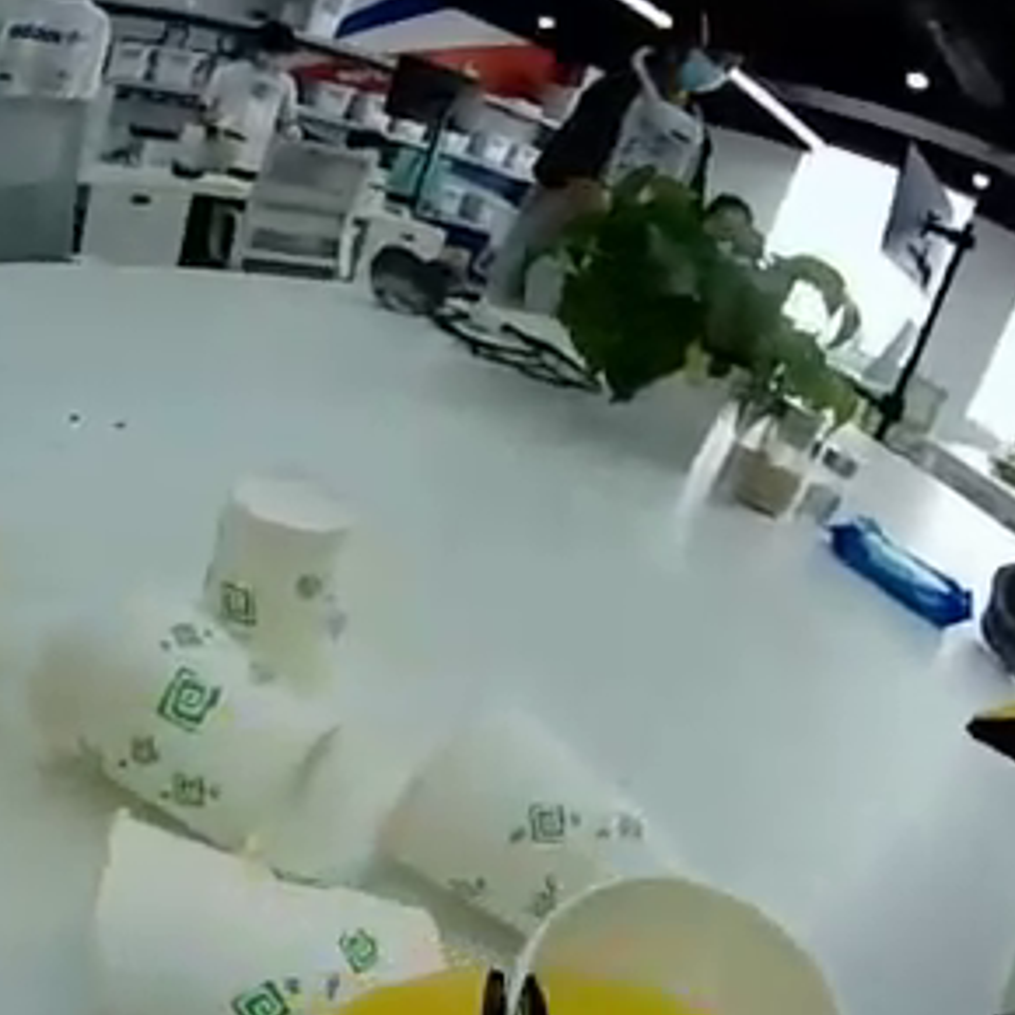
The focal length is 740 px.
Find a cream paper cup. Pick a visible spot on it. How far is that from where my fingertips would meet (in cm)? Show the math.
Where the fingertips would meet: at (496, 906), depth ≈ 12.4 cm
Cream paper cup: at (505, 817), depth ≈ 21.4 cm
Ahead = object depth - fingertip depth = 21.4 - 12.4 = 9.0 cm
Right of the fingertips ≈ 0.1 cm
Down from the fingertips ≈ 0.7 cm
Total distance = √(ahead² + right² + down²) = √(9.0² + 0.1² + 0.7²) = 9.0 cm
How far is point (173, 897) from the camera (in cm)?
14.2
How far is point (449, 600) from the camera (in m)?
0.409
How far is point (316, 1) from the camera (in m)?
3.838
